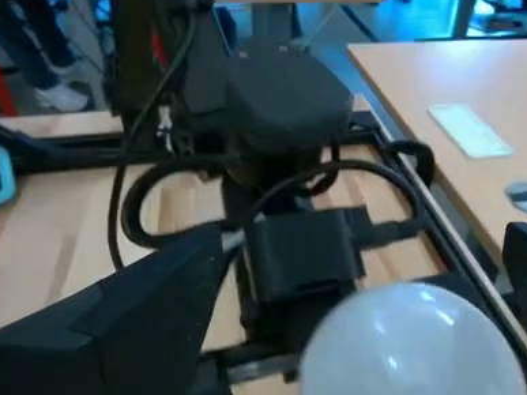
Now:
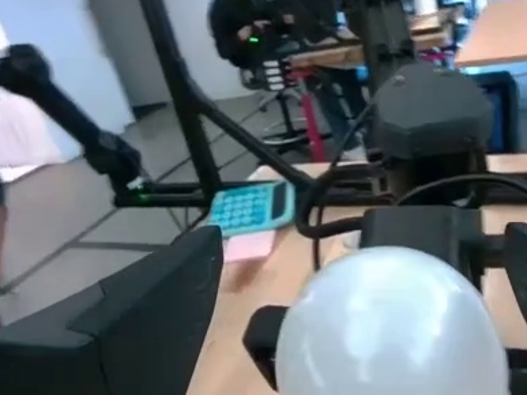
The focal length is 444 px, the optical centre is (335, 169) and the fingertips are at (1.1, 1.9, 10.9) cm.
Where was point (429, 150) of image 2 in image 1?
[303, 145]
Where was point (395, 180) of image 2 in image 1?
[244, 169]
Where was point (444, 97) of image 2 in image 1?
[308, 85]
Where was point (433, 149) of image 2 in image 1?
[307, 143]
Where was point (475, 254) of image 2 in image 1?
[357, 245]
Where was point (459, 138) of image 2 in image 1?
[330, 131]
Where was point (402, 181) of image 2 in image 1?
[250, 169]
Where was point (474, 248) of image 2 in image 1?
[360, 241]
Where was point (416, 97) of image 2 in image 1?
[276, 83]
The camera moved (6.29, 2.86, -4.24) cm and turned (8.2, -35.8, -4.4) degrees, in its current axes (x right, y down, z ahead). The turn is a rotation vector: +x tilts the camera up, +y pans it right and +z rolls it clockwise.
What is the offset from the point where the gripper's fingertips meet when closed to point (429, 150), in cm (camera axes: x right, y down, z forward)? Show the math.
In image 1: (303, 145)
Lens distortion: small
Without the rotation = (303, 145) rotated by (-8.2, 35.8, 4.4) degrees = (609, 222)
Shift in x = 609 − 429 = 180 px
Pixels from centre = 609 − 335 = 274 px
Depth = (focal length × move right − pixels from centre × move ahead) / shift = (444 × 6.29 − 274 × (-4.24)) / 180 = (2792.76 − (-1161.76)) / 180 = 3954.52 / 180 = 22.0 cm
Right of the camera = (x − centre x) × depth / focal length = (429 − 335) × 22.0 / 444 = 4.7 cm
Down from the camera = (y − centre y) × depth / focal length = (150 − 169) × 22.0 / 444 = -0.9 cm
From the fingertips = (right, down, depth) − fingertips = (4.7, -0.9, 22.0) − (1.1, 1.9, 10.9) = (3.6, -2.8, 11.1) cm
Between the fingers? no
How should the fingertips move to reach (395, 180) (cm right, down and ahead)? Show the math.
In image 1: (244, 169)
Lens distortion: small
Without the rotation = (244, 169) rotated by (-8.2, 35.8, 4.4) degrees = (533, 242)
Shift in x = 533 − 395 = 138 px
Pixels from centre = 533 − 335 = 198 px
Depth = (focal length × move right − pixels from centre × move ahead) / shift = (444 × 6.29 − 198 × (-4.24)) / 138 = (2792.76 − (-839.52)) / 138 = 3632.28 / 138 = 26.3 cm
Right of the camera = (x − centre x) × depth / focal length = (395 − 335) × 26.3 / 444 = 3.6 cm
Down from the camera = (y − centre y) × depth / focal length = (180 − 169) × 26.3 / 444 = 0.7 cm
From the fingertips = (right, down, depth) − fingertips = (3.6, 0.7, 26.3) − (1.1, 1.9, 10.9) = (2.5, -1.2, 15.4) cm
Between the fingers? no
